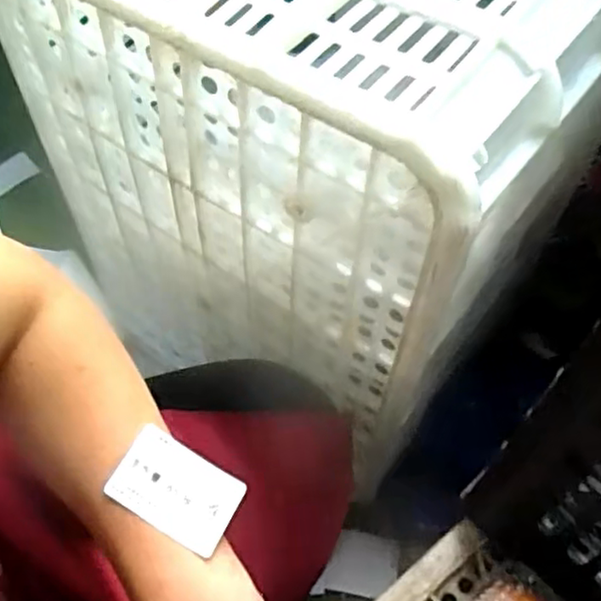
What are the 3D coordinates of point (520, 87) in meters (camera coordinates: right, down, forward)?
(0.119, -0.116, 0.371)

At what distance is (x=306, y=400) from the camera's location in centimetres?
46.3

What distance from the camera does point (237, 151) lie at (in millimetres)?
433

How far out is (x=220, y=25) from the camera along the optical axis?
0.38 meters

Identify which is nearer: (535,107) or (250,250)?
(535,107)

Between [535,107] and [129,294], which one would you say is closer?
[535,107]

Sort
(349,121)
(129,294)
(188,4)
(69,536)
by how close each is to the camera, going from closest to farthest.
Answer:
(349,121), (188,4), (69,536), (129,294)

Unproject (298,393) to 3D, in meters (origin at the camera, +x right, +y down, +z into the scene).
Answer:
(-0.002, 0.065, 0.470)

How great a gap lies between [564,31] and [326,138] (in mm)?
152

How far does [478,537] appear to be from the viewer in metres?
0.51

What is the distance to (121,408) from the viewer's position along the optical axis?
33.5 centimetres

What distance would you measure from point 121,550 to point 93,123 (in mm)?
333

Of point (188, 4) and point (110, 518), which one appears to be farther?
point (188, 4)

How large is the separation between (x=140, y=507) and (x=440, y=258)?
0.683 ft

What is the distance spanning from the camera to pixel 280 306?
53.7 cm

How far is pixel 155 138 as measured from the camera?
0.50m

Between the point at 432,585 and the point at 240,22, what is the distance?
396 millimetres

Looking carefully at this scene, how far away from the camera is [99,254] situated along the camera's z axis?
70.6 cm

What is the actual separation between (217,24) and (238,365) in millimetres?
241

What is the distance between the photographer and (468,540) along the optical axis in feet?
1.65

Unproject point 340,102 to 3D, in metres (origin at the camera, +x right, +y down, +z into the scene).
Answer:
(0.020, -0.104, 0.350)

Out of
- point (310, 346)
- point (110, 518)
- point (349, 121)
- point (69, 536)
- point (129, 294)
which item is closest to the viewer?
point (110, 518)

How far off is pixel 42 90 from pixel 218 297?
0.23 metres
